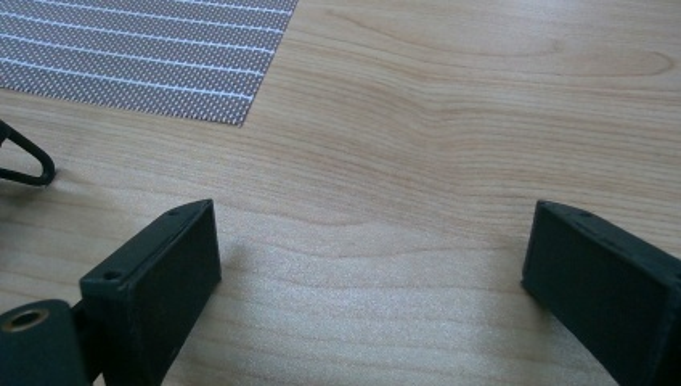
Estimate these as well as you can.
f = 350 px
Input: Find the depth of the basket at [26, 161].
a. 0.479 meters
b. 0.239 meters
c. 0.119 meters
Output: c
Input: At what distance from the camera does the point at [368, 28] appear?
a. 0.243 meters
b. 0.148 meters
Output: b
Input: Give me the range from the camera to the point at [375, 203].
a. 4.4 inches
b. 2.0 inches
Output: a
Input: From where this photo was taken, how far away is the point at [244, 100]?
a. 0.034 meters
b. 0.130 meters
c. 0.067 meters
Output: b
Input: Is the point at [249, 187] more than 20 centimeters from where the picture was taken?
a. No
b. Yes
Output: a
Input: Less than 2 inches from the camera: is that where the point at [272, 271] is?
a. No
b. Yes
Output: a
